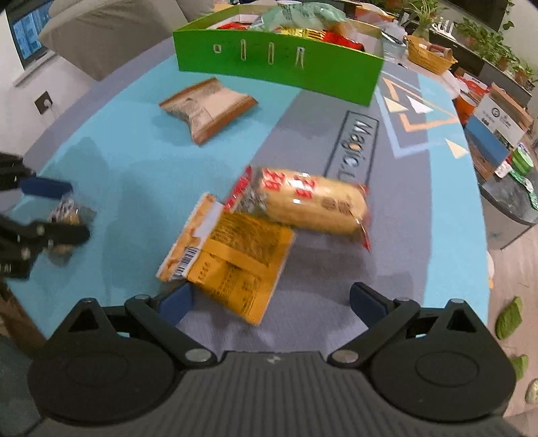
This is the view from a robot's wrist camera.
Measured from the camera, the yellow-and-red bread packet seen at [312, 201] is 0.155 metres away.
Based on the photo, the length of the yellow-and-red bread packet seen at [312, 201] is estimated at 0.083 metres.
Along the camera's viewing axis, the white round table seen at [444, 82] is 0.576 metres out.
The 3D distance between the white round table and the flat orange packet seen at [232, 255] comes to 0.875 metres.
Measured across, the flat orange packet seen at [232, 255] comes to 0.067 metres.
